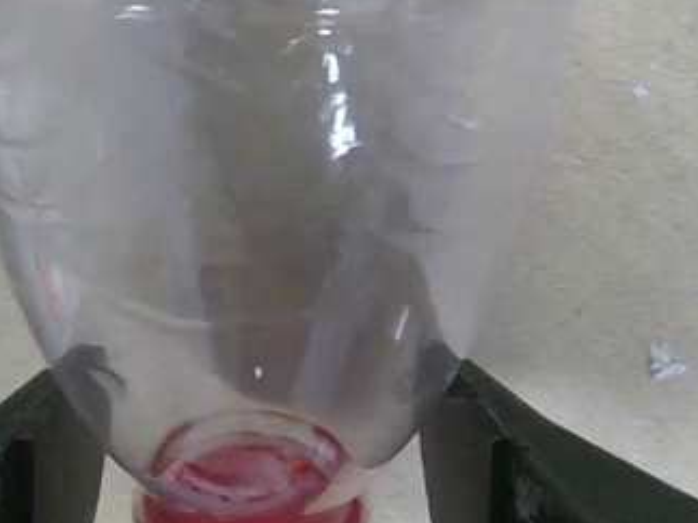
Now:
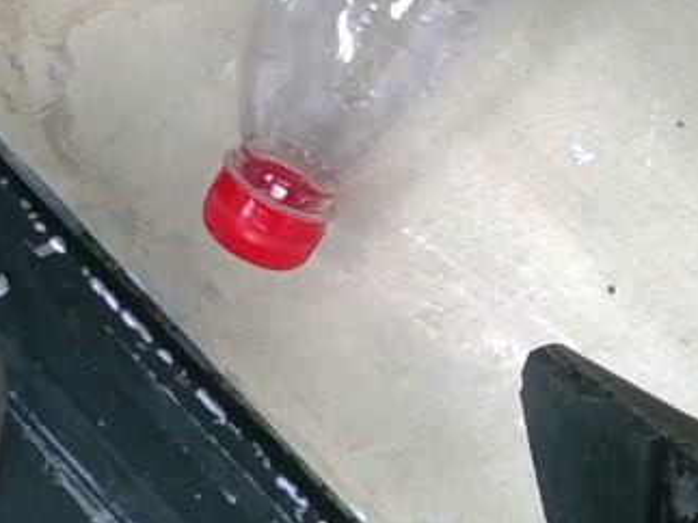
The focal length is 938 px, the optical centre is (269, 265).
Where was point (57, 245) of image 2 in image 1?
out of view
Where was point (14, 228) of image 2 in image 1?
out of view
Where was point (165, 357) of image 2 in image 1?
out of view
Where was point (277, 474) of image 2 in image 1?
out of view
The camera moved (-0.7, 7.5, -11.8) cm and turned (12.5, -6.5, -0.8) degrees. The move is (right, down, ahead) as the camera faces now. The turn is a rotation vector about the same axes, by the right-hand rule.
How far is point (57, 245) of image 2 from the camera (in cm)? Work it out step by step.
Match in image 1: out of view, so can't triangulate
Depth by eye ≈ 30.9 cm
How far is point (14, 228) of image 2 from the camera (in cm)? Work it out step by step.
Match in image 1: out of view, so can't triangulate
Depth by eye ≈ 31.3 cm
